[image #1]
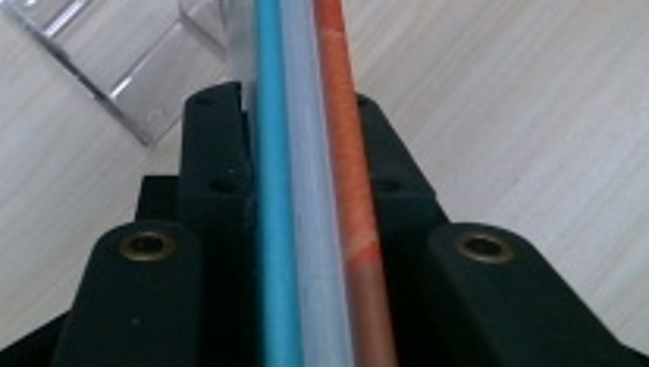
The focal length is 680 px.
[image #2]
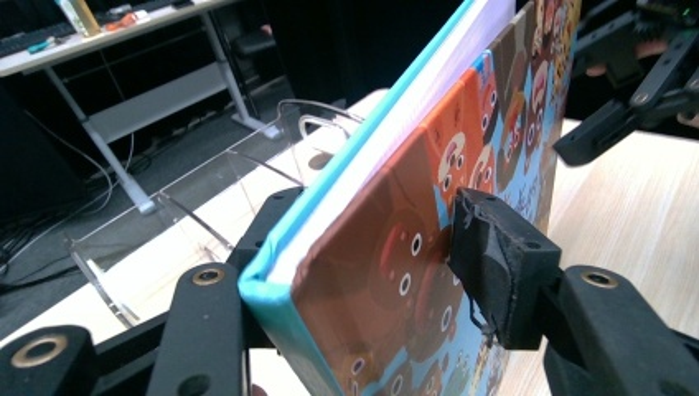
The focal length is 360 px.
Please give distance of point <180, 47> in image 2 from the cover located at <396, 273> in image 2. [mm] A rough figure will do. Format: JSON {"estimate_mm": 2336}
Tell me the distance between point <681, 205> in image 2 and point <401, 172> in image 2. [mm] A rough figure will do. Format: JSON {"estimate_mm": 444}
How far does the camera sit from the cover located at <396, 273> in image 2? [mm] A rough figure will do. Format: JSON {"estimate_mm": 86}
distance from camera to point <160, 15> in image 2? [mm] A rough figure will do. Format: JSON {"estimate_mm": 1471}
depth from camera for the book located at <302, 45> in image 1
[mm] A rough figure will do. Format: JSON {"estimate_mm": 81}
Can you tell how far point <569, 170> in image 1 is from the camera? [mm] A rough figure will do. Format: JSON {"estimate_mm": 445}
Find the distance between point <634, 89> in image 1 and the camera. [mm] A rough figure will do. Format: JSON {"estimate_mm": 454}
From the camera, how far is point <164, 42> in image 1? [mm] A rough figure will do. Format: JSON {"estimate_mm": 429}
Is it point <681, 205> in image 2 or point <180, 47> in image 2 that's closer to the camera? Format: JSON {"estimate": "point <681, 205> in image 2"}
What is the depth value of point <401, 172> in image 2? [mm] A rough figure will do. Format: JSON {"estimate_mm": 80}
